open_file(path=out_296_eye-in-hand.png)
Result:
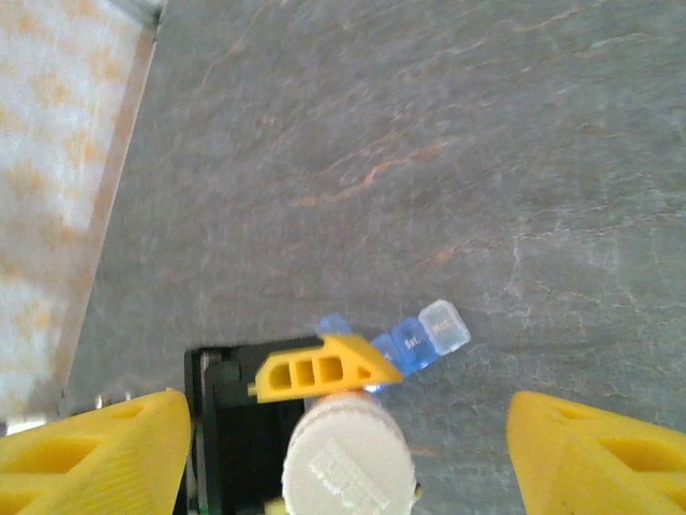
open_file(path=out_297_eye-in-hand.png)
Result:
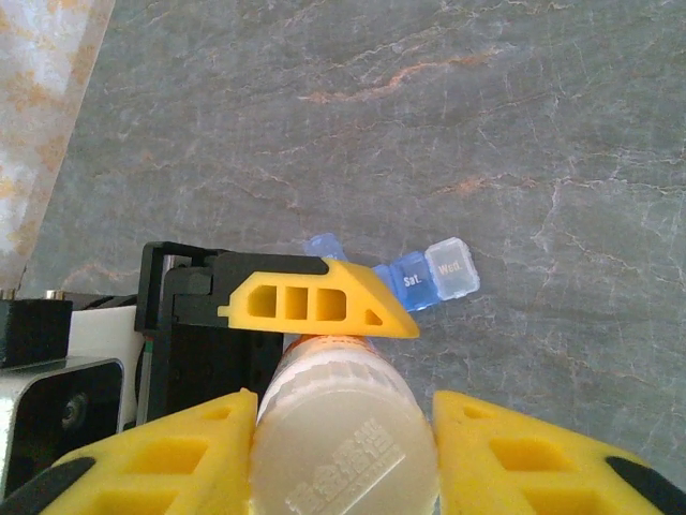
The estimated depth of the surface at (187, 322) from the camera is 143 mm.
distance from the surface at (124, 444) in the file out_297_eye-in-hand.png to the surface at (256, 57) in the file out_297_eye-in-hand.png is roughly 432 mm
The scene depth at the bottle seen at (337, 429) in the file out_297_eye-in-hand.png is 86 mm.
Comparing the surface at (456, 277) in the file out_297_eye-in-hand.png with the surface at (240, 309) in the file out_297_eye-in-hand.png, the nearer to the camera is the surface at (240, 309) in the file out_297_eye-in-hand.png.
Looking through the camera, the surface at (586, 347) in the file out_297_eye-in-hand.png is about 270 mm away.
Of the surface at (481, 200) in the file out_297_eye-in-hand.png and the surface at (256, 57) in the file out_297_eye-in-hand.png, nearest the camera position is the surface at (481, 200) in the file out_297_eye-in-hand.png.
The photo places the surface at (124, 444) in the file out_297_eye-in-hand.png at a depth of 67 mm.
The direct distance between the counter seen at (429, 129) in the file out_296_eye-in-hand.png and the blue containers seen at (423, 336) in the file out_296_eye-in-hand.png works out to 196 mm.
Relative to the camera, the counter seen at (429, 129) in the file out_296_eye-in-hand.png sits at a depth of 401 mm.
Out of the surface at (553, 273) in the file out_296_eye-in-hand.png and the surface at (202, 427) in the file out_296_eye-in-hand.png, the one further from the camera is the surface at (553, 273) in the file out_296_eye-in-hand.png.
